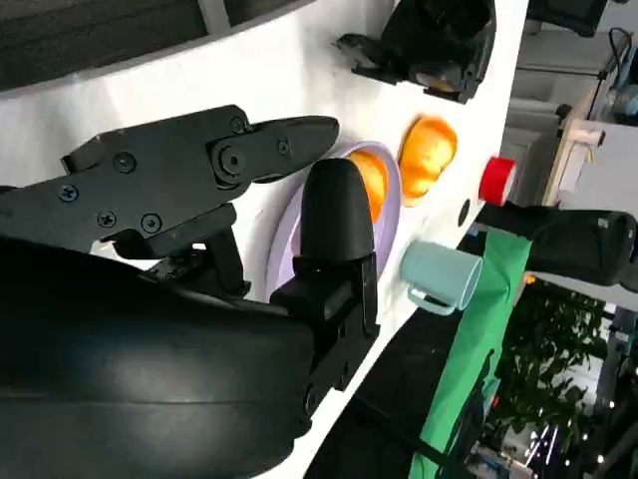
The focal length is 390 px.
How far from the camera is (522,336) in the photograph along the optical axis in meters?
4.118

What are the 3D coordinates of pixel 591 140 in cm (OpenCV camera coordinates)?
(138.9, -52.6, 197.3)

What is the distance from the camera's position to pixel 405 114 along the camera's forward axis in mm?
413

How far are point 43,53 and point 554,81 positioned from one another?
2.468 meters

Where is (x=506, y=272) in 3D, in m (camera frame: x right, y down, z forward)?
(0.540, 0.085, 1.119)

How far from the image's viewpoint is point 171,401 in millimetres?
57

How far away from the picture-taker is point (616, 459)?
4268mm

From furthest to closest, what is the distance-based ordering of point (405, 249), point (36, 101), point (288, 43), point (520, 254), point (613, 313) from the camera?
point (613, 313) > point (520, 254) > point (405, 249) > point (288, 43) > point (36, 101)

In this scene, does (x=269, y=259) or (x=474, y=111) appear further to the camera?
(x=474, y=111)

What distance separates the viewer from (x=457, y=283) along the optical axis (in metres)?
0.518

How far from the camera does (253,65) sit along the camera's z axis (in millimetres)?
228

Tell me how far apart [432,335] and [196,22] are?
95.9 cm

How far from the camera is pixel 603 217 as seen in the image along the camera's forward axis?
4.512ft

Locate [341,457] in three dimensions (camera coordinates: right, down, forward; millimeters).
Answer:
(47, 452, 819)

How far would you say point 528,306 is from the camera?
4.075 metres

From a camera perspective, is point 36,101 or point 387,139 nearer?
point 36,101

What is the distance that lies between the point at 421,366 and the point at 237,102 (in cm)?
85.7

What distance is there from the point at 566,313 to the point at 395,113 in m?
4.552

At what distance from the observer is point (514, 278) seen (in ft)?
3.717

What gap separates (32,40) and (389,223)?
2.464 feet

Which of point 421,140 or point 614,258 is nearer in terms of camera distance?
point 421,140

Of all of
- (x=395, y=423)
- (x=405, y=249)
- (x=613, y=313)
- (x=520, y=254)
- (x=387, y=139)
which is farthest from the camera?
(x=613, y=313)

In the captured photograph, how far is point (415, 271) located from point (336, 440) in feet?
1.619
